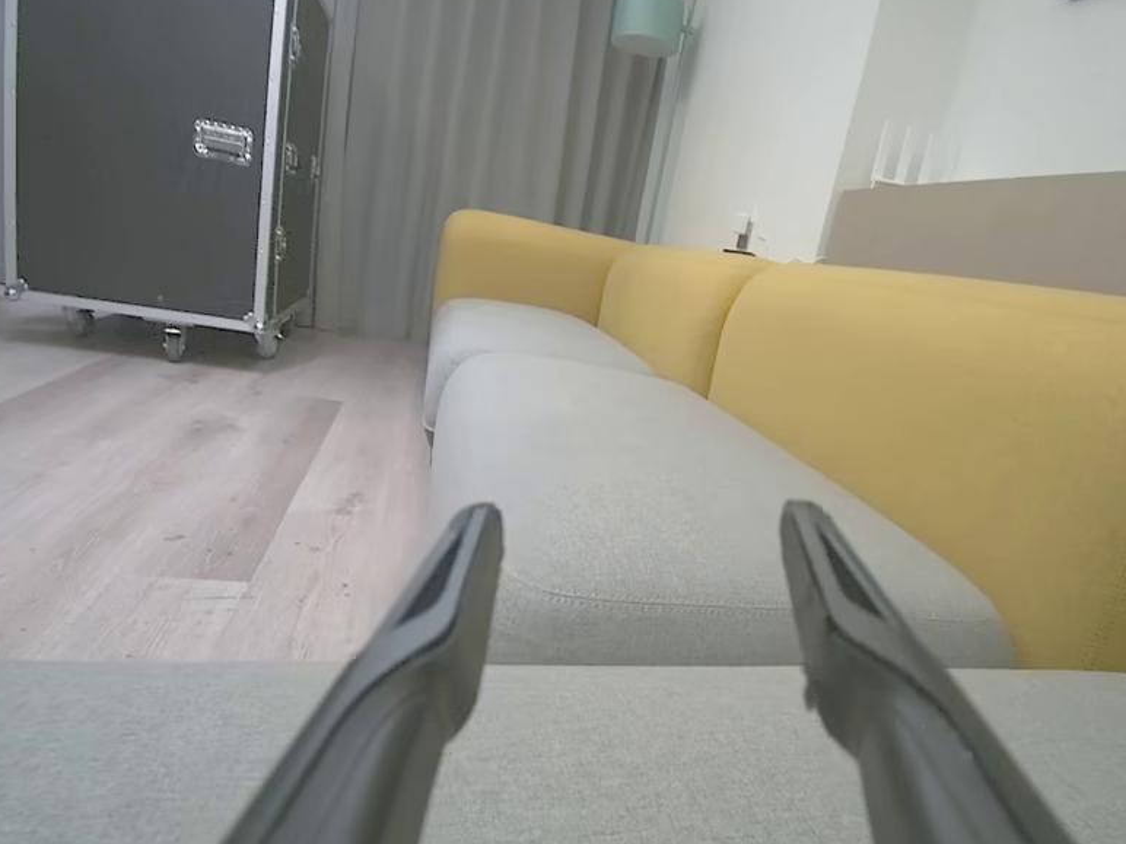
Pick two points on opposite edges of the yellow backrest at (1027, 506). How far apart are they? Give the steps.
Actual size: about 41.2 cm
Edges: (1012, 632), (1054, 291)
Size in the image = sqrt((1054 - 1012)^2 + (632 - 291)^2) = 344 px
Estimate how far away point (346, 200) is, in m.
3.188
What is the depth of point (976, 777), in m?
0.063
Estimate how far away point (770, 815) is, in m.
0.304
